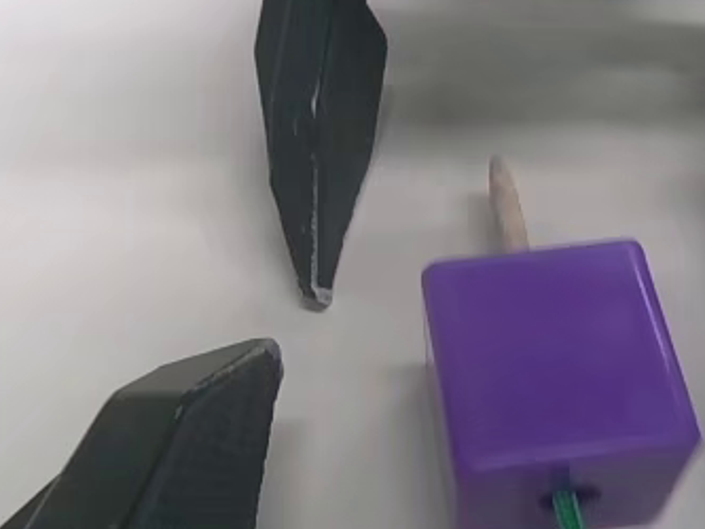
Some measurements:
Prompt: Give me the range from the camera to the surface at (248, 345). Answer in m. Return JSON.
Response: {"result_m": 0.099}

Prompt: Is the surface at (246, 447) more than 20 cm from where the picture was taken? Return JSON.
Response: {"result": false}

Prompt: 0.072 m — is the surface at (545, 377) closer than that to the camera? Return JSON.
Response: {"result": false}

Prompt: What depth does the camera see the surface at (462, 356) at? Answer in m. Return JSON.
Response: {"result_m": 0.098}

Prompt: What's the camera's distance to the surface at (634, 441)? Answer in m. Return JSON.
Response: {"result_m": 0.089}

